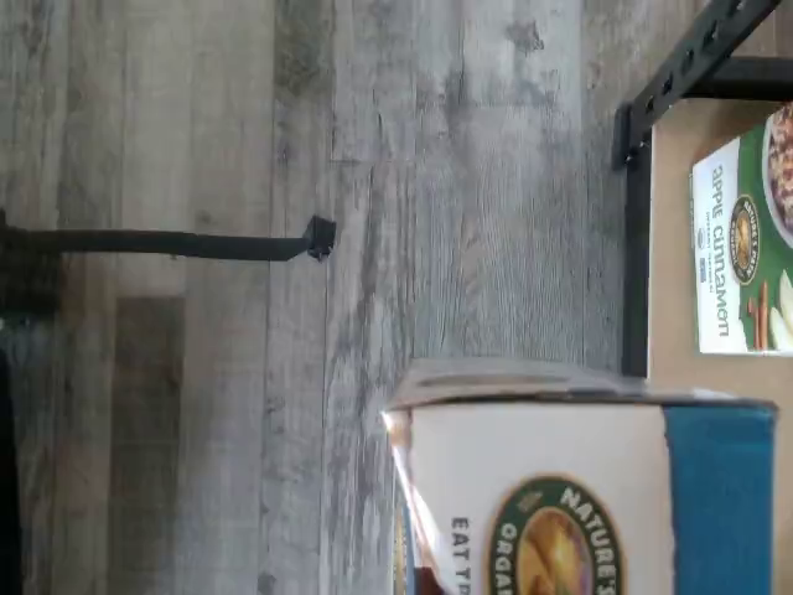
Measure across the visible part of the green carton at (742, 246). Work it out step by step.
True size ~ 12.1 cm
Edges: (742, 136), (742, 352)
Apparent size = 352 - 136 = 216 px
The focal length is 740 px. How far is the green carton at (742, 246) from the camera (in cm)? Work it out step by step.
Distance = focal length * true size / apparent size = 740 * 12.1 / 216 = 41.5 cm
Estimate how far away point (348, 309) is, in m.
0.589
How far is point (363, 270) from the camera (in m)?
0.591
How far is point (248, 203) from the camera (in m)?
0.601
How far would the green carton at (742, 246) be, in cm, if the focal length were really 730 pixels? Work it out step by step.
Distance = focal length * true size / apparent size = 730 * 12.1 / 216 = 40.9 cm
